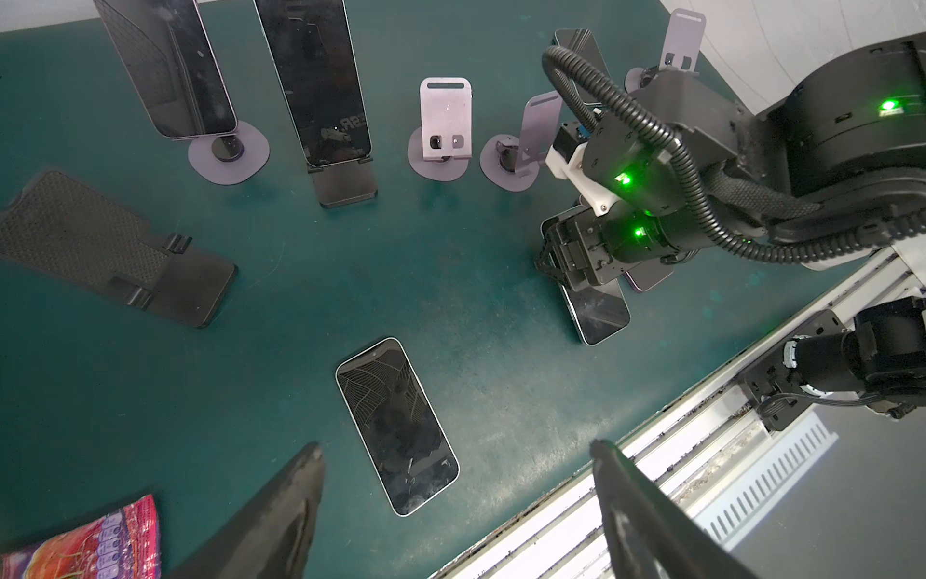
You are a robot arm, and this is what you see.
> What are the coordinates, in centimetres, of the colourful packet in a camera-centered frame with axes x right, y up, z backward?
[-26.5, -19.5, -25.1]
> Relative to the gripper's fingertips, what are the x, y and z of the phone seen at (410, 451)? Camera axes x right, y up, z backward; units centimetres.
[-4.6, -10.9, -22.7]
